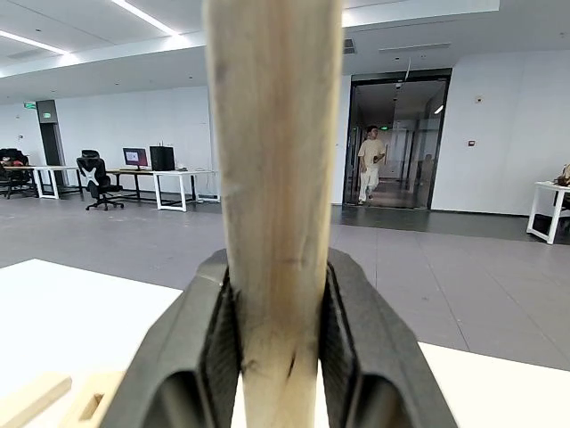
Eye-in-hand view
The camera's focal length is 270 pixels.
From where the picture was taken, the point at (22,393) is about 28 centimeters away.
In this image, the depth of the point at (56,311) is roughly 47 centimeters.
Looking through the camera, the point at (322,222) is about 6 centimeters away.
